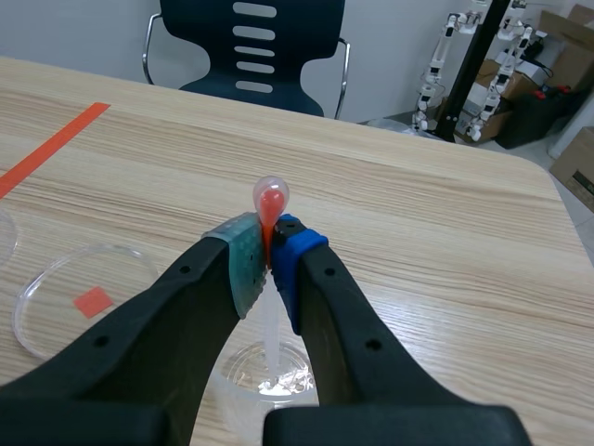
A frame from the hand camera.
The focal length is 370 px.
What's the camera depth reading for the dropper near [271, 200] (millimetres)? 120
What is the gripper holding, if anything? A dropper with red liquid inside
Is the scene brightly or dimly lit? The scene is brightly and fairly evenly lit.
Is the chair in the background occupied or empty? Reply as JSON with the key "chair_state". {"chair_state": "empty"}
